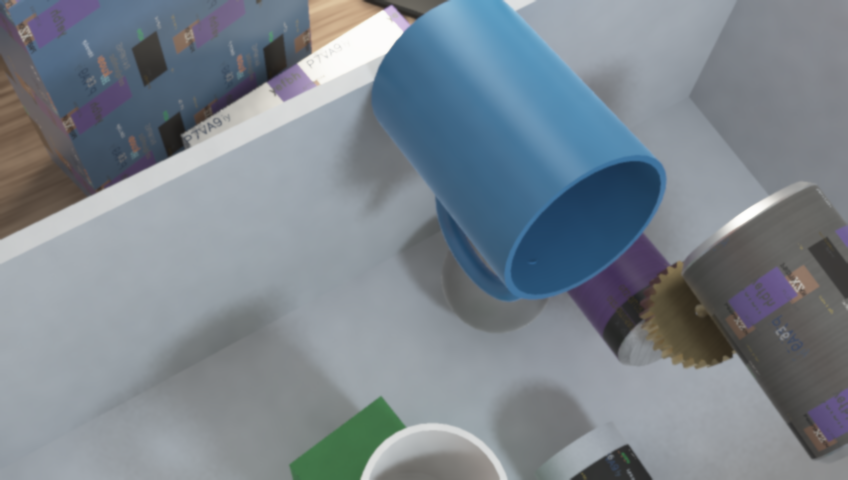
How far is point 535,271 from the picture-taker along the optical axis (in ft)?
1.613

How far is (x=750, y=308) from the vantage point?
1.596 feet

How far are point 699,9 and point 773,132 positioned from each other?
0.337 feet

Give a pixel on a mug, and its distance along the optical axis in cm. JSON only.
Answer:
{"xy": [514, 151], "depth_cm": 44.1}

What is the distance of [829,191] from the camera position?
2.200ft

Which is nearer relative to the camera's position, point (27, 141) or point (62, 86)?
point (62, 86)

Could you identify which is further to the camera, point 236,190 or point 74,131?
point 74,131

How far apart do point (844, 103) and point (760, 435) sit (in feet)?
0.659

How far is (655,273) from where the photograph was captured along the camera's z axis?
22.59 inches

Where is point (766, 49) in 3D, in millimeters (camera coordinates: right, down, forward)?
(203, -113, 659)

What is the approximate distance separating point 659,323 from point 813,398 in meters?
0.089

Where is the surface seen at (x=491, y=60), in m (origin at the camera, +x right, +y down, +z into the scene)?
(0.028, -0.075, 0.465)

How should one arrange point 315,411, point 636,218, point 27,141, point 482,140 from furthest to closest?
point 27,141
point 315,411
point 636,218
point 482,140

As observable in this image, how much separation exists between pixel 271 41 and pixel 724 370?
0.347 meters

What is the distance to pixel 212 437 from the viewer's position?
646mm

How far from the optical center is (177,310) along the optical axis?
58.6 cm

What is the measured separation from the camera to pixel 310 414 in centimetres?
65.4

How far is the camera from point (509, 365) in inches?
26.50
